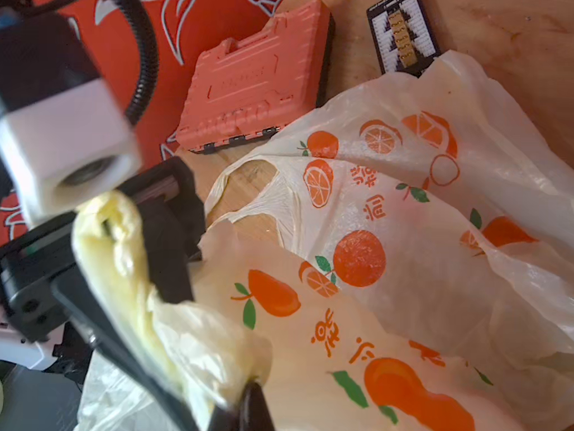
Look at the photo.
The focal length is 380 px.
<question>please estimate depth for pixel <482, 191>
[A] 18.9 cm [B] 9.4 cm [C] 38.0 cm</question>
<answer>C</answer>
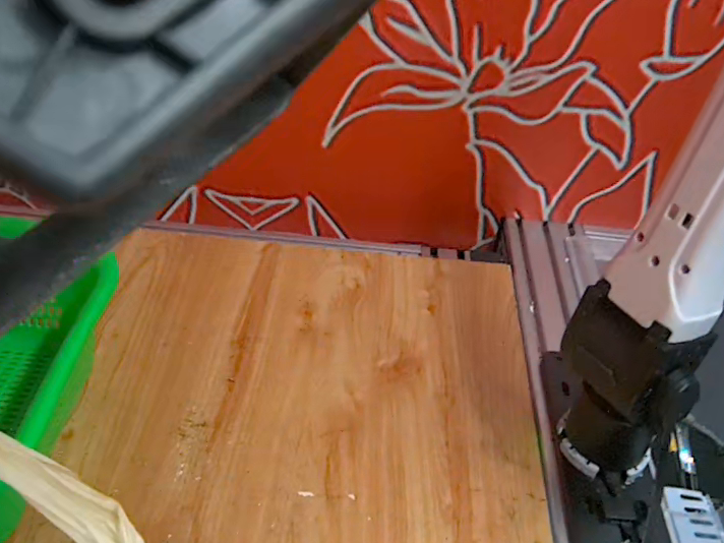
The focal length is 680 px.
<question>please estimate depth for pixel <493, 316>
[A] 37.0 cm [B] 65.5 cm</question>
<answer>B</answer>
